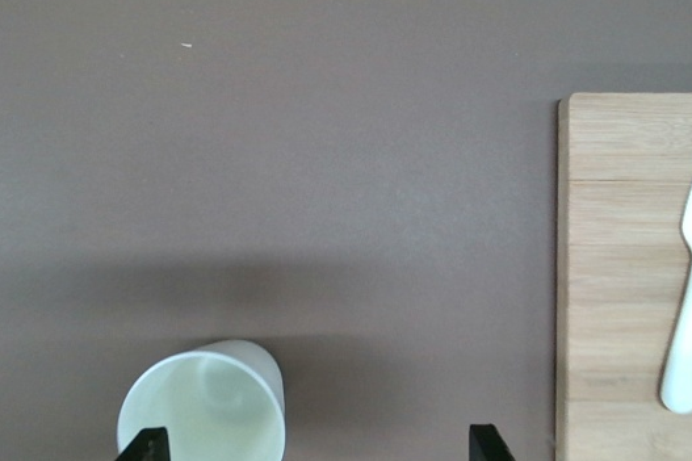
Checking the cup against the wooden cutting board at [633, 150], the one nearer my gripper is the cup.
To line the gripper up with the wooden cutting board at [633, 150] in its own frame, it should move 178 mm right and 101 mm up.
